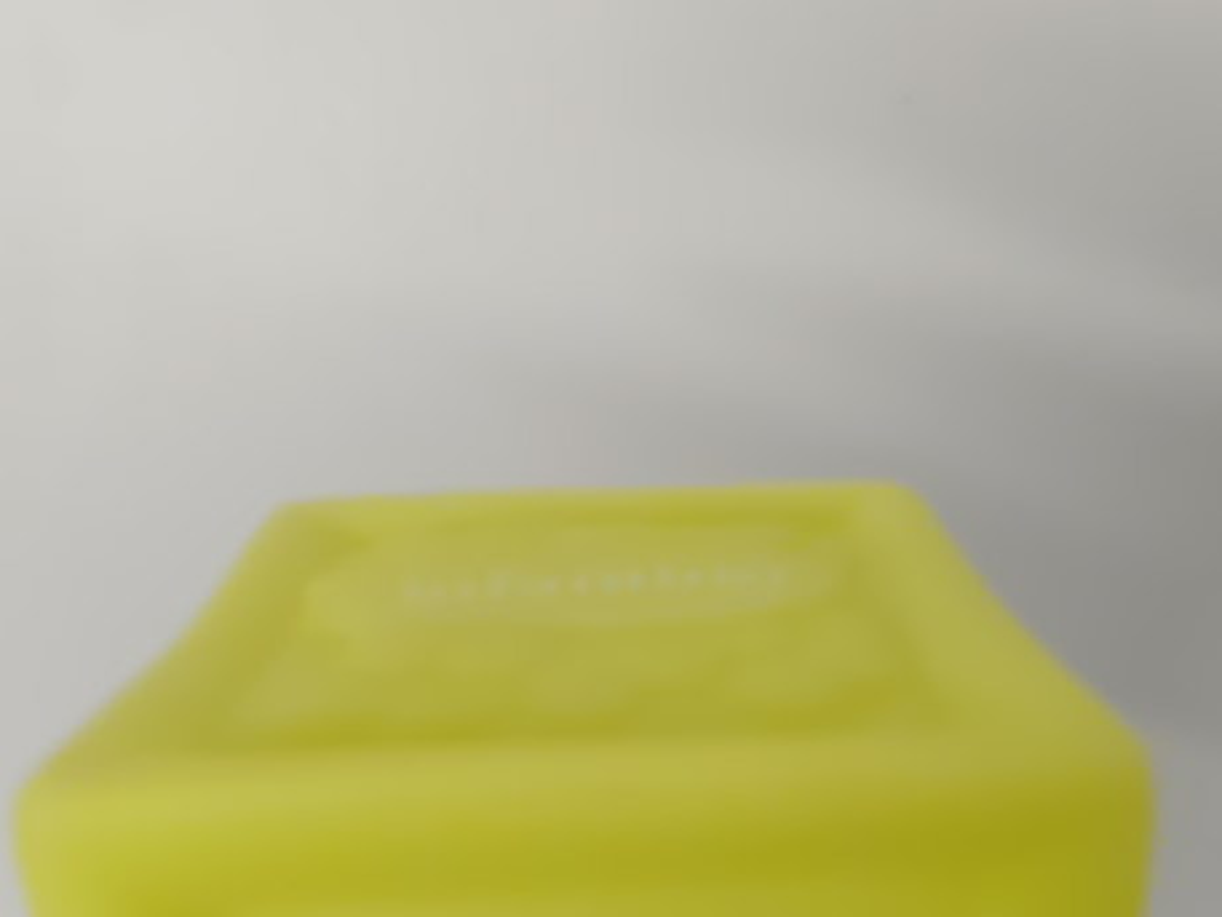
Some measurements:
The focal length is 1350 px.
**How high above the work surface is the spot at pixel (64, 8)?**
0 millimeters

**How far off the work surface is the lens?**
297 millimeters

